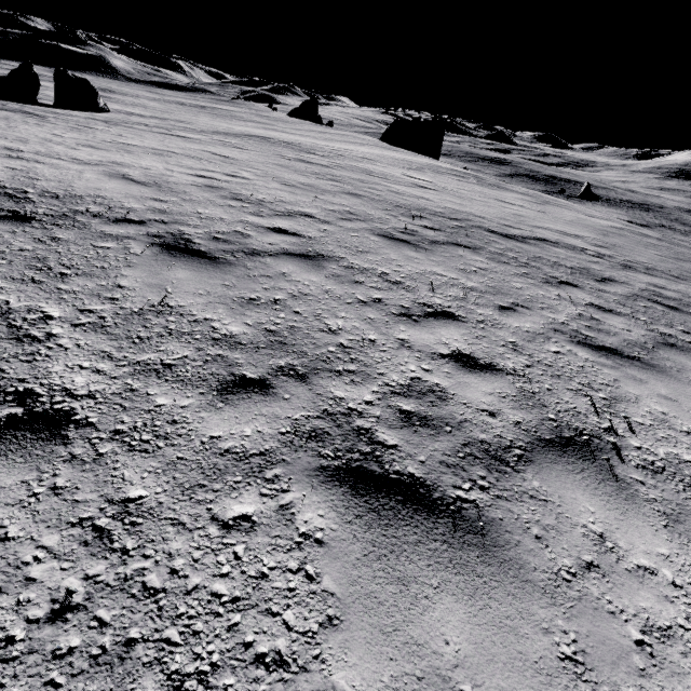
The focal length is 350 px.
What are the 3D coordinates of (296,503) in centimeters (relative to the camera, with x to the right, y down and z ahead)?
(-29, 92, 201)

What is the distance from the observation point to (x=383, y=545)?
75.0 inches

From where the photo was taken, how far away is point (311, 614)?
5.19 ft

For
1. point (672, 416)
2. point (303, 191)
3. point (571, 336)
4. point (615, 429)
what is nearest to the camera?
point (615, 429)

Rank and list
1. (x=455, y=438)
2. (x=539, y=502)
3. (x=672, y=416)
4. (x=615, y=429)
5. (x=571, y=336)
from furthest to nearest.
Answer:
(x=571, y=336), (x=672, y=416), (x=615, y=429), (x=455, y=438), (x=539, y=502)

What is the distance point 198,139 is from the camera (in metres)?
15.6

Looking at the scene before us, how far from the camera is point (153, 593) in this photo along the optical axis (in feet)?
5.05

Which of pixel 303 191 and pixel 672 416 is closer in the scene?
pixel 672 416

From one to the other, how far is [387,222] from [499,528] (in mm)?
7214

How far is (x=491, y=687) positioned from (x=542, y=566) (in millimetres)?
731

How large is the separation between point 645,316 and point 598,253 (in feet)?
17.5

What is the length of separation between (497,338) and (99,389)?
13.4 feet

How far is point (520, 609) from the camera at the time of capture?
1.77 metres

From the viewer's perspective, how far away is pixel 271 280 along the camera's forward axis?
442 centimetres

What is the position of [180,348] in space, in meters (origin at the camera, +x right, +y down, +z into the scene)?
(-1.43, 0.02, 3.00)

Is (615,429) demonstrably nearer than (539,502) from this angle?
No

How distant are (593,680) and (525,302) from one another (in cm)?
492

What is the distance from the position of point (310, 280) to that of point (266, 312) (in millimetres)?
1104

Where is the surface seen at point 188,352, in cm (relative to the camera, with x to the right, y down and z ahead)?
(-135, 6, 297)

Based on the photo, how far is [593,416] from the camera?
329cm

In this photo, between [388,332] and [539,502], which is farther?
[388,332]

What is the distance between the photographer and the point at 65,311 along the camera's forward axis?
3125 millimetres

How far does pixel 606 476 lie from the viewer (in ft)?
8.73
